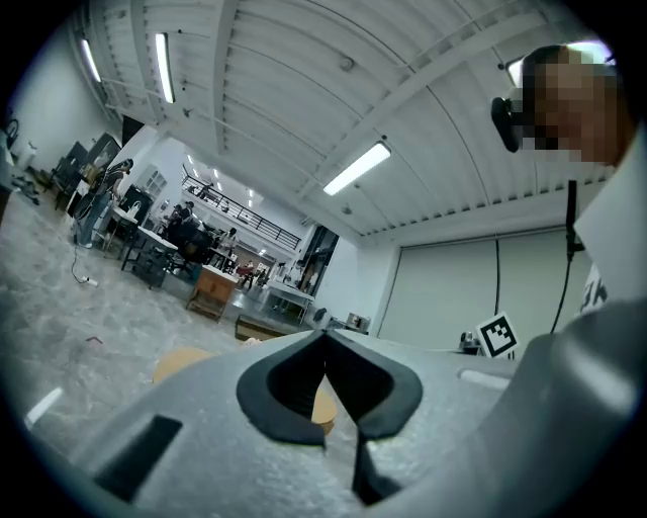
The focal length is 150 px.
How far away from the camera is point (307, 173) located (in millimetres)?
2227

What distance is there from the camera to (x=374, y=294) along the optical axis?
2797 mm

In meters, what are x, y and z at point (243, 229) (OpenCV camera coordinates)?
(-2.664, -0.788, 4.640)

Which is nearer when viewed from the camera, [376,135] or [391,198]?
[376,135]

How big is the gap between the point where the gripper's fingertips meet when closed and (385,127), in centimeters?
199.7

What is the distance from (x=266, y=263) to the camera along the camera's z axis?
5338mm

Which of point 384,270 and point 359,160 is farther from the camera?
point 384,270

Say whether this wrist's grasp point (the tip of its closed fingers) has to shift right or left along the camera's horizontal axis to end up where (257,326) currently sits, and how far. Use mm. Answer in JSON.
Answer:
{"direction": "left", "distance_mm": 1180}

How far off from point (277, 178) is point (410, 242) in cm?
298.8

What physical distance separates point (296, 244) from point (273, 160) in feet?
10.176

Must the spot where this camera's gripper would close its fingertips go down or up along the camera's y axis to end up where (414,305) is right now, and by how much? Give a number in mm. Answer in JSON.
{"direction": "down", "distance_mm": 821}

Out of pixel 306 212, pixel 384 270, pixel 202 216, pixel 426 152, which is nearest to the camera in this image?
pixel 426 152

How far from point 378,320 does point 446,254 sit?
5.455ft

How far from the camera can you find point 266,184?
2871 millimetres

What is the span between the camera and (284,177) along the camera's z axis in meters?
2.814

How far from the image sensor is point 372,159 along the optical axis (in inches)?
57.25

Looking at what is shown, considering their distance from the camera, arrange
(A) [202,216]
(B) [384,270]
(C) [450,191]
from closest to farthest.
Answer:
(C) [450,191] < (B) [384,270] < (A) [202,216]

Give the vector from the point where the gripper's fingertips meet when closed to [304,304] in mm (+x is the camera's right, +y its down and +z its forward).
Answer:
(-527, 1340, 3886)

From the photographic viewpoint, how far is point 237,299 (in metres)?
3.013

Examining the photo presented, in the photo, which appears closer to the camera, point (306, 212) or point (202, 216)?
point (306, 212)

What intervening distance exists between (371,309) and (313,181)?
2519 millimetres

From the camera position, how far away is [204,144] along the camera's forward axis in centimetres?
218.9

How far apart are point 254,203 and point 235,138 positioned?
288.0 centimetres

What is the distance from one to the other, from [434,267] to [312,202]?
2.752m

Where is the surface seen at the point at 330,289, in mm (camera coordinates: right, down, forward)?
(172, 1020, 4114)

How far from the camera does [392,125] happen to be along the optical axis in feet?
4.169

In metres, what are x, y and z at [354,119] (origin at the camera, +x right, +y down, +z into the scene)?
(0.343, -1.499, 1.368)
